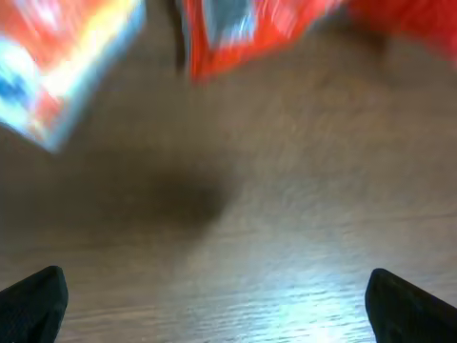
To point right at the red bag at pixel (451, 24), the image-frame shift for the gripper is up.
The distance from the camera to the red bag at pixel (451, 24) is 118mm.
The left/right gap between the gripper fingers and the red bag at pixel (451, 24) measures 91mm right.
